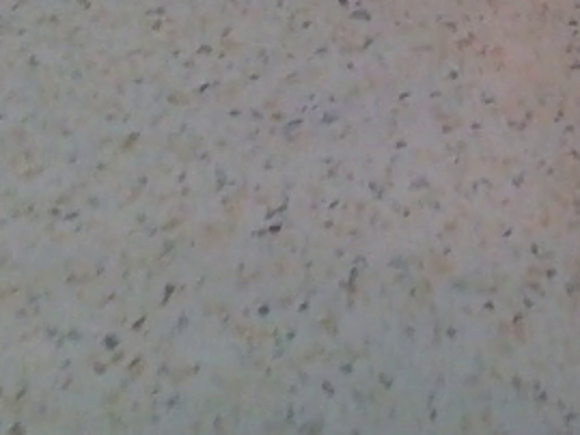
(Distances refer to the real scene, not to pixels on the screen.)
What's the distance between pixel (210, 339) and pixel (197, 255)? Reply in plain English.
A string stretched from pixel (210, 339) to pixel (197, 255) would measure 2.1cm.
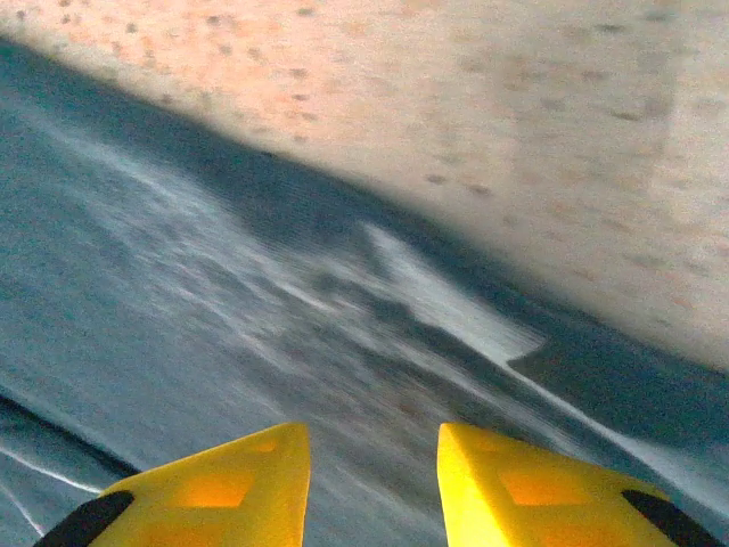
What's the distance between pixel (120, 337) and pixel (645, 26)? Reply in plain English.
A string stretched from pixel (120, 337) to pixel (645, 26) would measure 14.7cm.
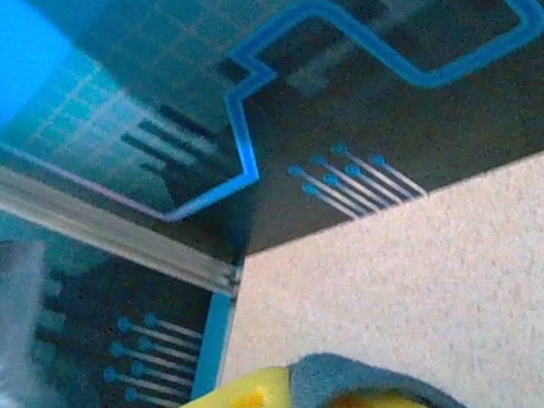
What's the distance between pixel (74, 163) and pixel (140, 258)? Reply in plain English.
A string stretched from pixel (74, 163) to pixel (140, 258) would measure 21.4cm.
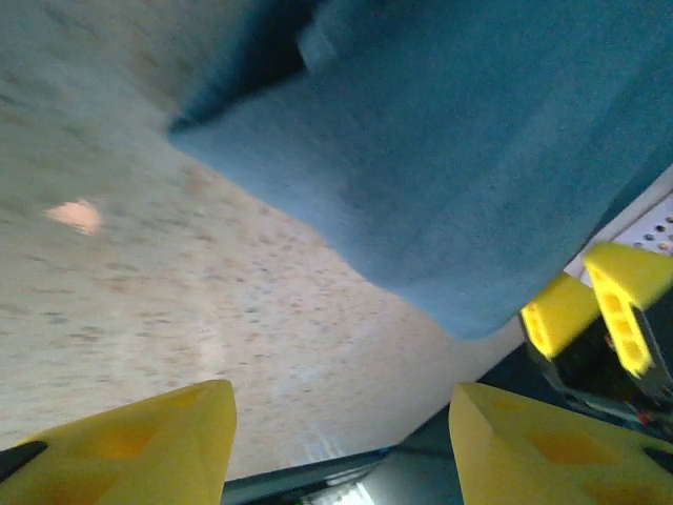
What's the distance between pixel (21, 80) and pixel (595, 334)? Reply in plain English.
A string stretched from pixel (21, 80) to pixel (595, 334) would measure 30.7cm.
